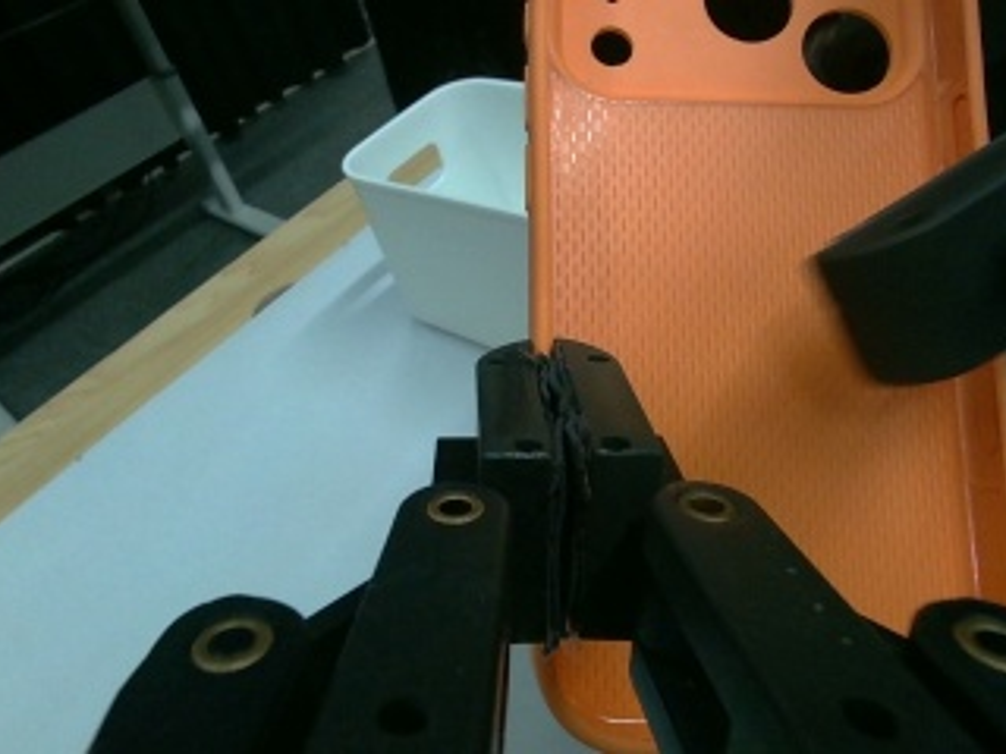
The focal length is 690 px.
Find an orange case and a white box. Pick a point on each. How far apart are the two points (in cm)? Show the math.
Orange case: pixel (712, 164), depth ~ 10.6 cm
White box: pixel (435, 171), depth ~ 36.6 cm
Offset across the image ~ 9.8 cm
Depth offset = 36.6 - 10.6 = 26.0 cm
Total distance = sqrt(offset across the image**2 + depth offset**2) = sqrt(9.8**2 + 26.0**2) = 27.8 cm
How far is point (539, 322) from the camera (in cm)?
9.6
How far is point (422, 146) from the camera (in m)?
0.353
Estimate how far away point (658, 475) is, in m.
0.074
